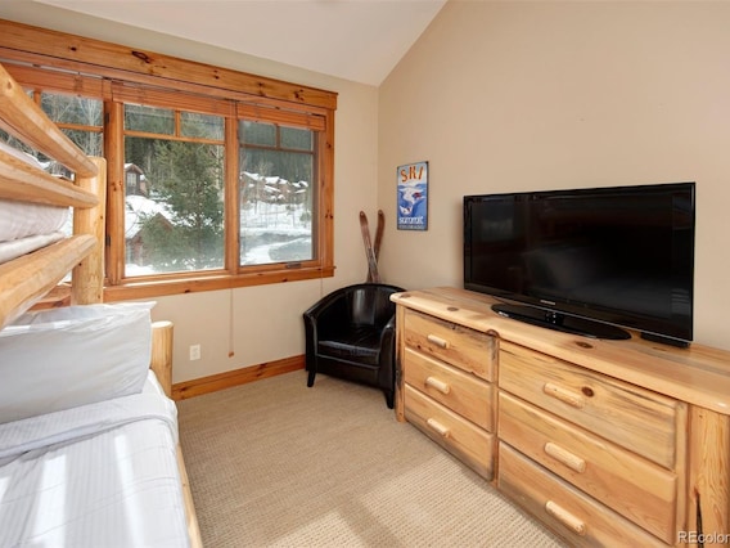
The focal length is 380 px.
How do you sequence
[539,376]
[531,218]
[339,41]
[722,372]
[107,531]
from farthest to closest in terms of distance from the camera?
[339,41], [531,218], [539,376], [722,372], [107,531]

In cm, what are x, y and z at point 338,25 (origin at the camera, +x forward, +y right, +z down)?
(277, -20, -182)

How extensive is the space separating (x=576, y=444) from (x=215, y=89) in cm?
298

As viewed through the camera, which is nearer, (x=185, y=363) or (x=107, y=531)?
(x=107, y=531)

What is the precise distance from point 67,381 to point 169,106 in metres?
1.99

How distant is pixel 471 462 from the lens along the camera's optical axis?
1984 millimetres

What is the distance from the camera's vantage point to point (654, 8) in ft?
5.83

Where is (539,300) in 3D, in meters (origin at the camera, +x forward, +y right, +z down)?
(2.02, 0.90, 0.14)

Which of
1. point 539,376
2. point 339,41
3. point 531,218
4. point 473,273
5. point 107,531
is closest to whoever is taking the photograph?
point 107,531

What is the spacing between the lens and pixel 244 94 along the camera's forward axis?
9.21ft

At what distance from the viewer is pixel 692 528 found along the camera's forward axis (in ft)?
4.00

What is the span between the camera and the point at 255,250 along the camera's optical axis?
10.1 ft

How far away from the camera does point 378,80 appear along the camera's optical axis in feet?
11.3

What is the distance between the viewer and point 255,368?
304cm

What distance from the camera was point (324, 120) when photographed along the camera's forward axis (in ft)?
10.6

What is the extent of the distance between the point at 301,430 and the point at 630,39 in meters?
2.71

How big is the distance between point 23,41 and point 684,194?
3.28 m

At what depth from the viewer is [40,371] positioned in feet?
4.11

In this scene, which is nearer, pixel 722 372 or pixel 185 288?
pixel 722 372

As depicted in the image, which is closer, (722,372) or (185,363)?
(722,372)

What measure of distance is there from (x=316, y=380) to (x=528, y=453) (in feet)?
5.84

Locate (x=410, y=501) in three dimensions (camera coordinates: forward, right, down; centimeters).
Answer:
(179, 21, 106)

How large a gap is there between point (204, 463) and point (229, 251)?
1496mm
